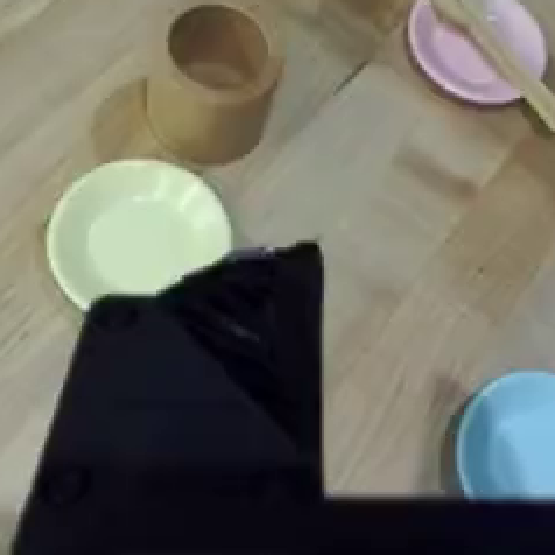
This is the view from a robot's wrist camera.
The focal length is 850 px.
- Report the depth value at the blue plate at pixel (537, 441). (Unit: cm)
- Approximately 38.4 cm
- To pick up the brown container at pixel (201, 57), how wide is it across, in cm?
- Approximately 5.3 cm
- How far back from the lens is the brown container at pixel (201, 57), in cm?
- Approximately 40.3 cm
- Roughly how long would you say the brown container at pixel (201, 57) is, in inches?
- Approximately 3.0 in
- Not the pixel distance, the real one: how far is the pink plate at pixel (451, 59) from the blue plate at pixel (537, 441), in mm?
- Approximately 204 mm
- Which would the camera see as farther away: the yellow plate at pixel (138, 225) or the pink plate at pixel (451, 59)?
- The pink plate
